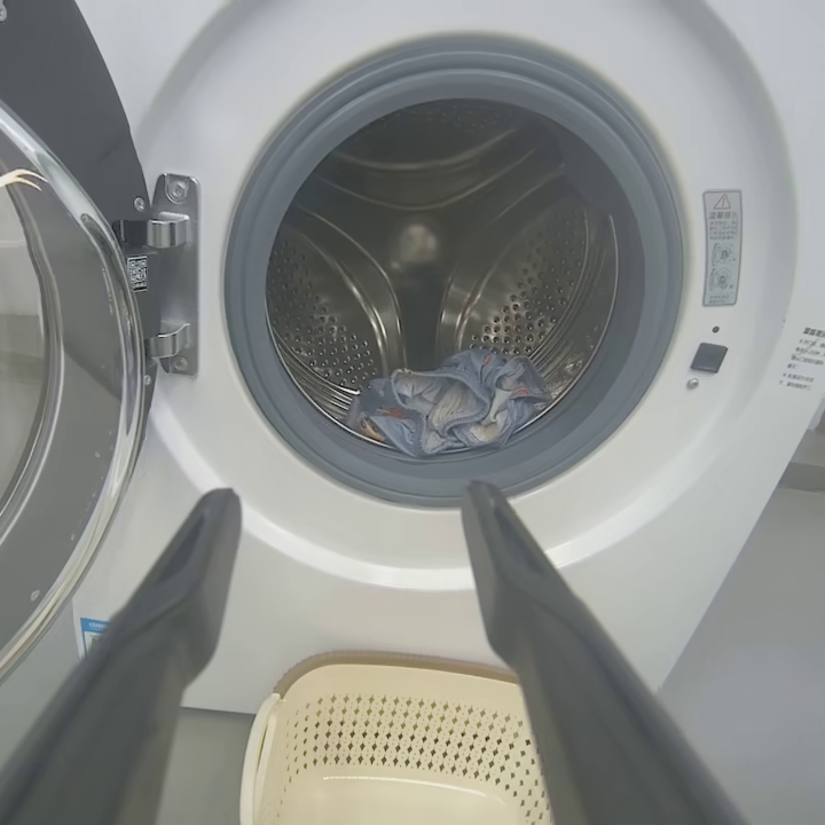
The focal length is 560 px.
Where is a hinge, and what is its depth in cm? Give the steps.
Position in the image: (172, 275)
Opposite edges: (156, 361), (159, 176)
Size in the image = √((159 − 156)² + (361 − 176)²) = 185 px
Actual size ≈ 12.3 cm
Distance = focal length × actual size / size in the image = 560 × 12.3 / 185 = 37.2 cm
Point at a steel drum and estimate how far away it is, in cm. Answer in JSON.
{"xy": [435, 252], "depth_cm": 72.8}
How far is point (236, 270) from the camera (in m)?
0.392
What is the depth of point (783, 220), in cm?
37.1
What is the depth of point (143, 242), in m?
0.347
